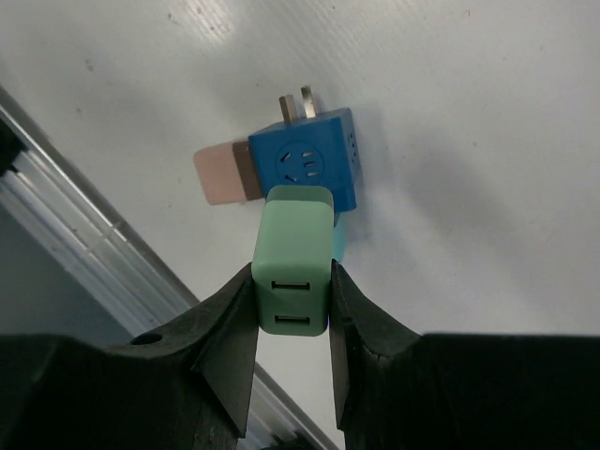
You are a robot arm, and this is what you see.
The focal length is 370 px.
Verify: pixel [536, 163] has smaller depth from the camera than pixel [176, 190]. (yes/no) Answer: Yes
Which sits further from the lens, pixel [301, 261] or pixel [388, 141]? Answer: pixel [388, 141]
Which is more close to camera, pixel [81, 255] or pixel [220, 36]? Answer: pixel [220, 36]
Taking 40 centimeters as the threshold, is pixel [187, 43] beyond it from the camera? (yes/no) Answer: No
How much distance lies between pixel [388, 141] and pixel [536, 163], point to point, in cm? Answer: 10.2
